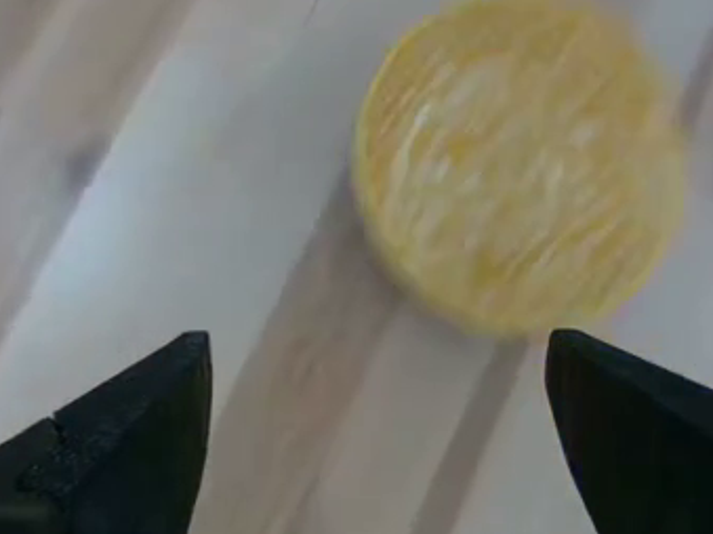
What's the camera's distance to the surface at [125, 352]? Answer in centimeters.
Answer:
The depth is 26.7cm.
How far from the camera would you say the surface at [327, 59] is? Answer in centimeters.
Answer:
Somewhere near 28.8cm.
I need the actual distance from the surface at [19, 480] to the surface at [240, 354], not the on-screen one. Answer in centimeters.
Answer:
About 21.7cm apart.
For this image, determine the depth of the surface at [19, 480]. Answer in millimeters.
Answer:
I'd say 60mm.
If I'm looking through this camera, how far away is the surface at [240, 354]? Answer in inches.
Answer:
The depth is 10.9in.
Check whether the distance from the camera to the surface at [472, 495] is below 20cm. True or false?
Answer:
false
